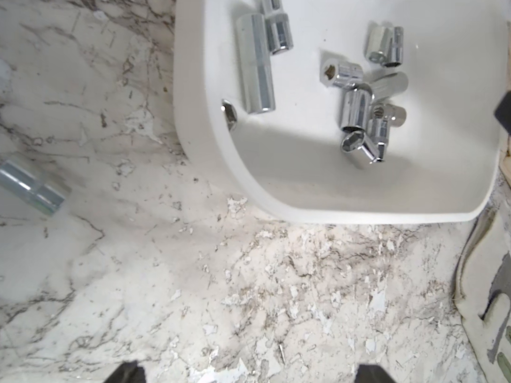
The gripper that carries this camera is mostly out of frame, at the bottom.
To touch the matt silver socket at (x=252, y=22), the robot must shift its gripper 0 centimetres right, 9 centimetres up and 13 centimetres forward.
